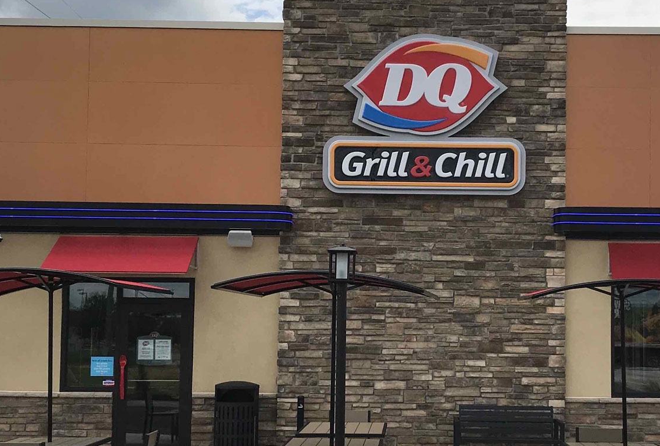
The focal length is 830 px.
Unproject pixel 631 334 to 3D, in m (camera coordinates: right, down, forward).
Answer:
(4.94, 1.84, 13.53)

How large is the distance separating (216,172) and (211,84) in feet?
4.84

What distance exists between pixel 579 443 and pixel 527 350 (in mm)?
2612

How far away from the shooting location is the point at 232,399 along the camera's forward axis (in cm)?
1292

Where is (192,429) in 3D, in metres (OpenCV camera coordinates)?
(-2.20, 3.30, 13.16)

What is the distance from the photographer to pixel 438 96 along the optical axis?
45.5 ft

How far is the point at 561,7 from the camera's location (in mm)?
13939

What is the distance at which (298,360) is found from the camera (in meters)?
13.3

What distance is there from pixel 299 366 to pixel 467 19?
6376mm

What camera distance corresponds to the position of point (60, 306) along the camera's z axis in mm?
13489

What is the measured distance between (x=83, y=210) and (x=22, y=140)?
1888 mm

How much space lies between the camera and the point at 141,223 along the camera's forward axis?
43.6 feet

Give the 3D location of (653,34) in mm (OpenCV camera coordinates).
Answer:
(5362, -3107, 14001)

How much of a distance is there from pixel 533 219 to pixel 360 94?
3494 millimetres

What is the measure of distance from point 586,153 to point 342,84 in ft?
13.7

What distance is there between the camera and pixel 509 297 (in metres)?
13.4

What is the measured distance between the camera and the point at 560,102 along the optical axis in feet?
45.3

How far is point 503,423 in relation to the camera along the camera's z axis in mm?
12758
